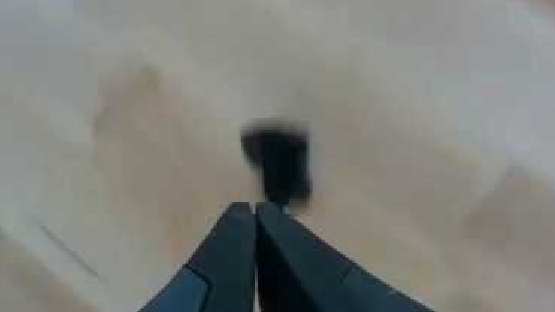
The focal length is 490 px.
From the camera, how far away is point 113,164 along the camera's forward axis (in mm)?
181

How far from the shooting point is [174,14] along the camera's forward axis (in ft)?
0.58

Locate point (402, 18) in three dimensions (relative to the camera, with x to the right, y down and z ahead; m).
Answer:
(0.042, -0.047, 0.171)

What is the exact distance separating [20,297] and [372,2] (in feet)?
0.57

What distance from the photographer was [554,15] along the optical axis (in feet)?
0.55

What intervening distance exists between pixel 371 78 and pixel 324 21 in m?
0.03

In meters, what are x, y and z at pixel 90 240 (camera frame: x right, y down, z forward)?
(-0.073, 0.033, 0.183)

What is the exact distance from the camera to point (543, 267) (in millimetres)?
172

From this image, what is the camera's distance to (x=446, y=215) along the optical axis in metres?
0.17

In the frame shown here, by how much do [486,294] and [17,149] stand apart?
7.08 inches

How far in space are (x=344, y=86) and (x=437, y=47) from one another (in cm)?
3.3

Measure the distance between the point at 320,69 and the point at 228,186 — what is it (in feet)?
0.17

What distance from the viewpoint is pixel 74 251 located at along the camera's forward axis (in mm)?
184

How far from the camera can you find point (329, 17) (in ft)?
0.57

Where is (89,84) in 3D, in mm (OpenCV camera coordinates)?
(-72, -27, 180)

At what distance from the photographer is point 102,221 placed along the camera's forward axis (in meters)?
0.18

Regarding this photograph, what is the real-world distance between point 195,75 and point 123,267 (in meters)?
0.08

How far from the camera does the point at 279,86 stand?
0.17 meters
